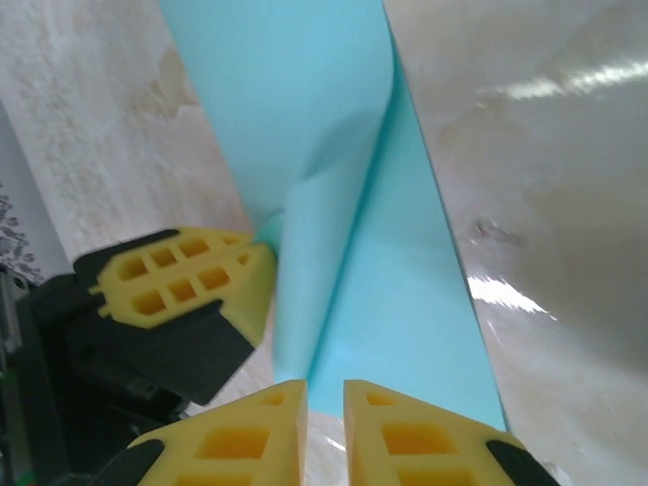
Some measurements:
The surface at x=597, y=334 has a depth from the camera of 87 mm.
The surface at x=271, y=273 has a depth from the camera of 158 mm.
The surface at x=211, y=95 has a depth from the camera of 164 mm.
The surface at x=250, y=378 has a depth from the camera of 240 mm.
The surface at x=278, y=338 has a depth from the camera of 160 mm.
